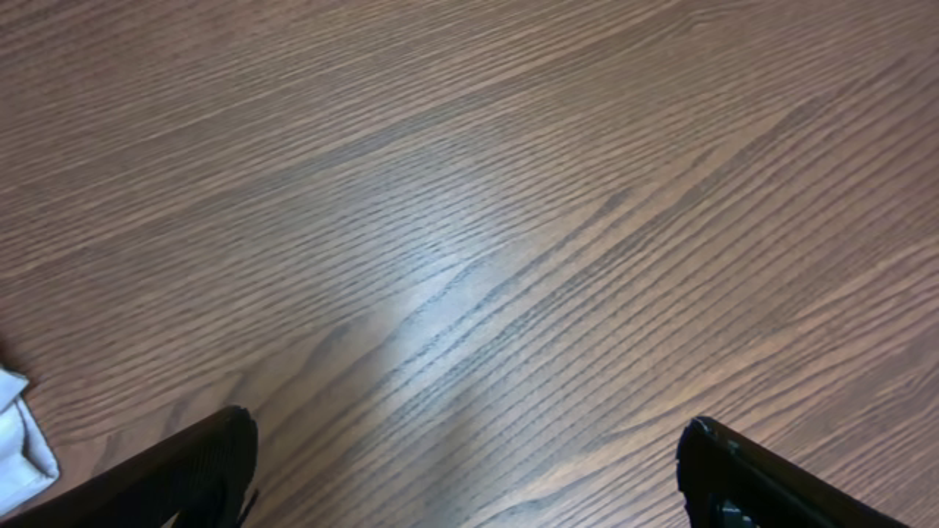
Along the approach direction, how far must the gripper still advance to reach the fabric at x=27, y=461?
7.8 centimeters.
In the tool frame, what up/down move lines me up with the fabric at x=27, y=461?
Down by 9.8 centimeters.
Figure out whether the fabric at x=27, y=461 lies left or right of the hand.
Left.
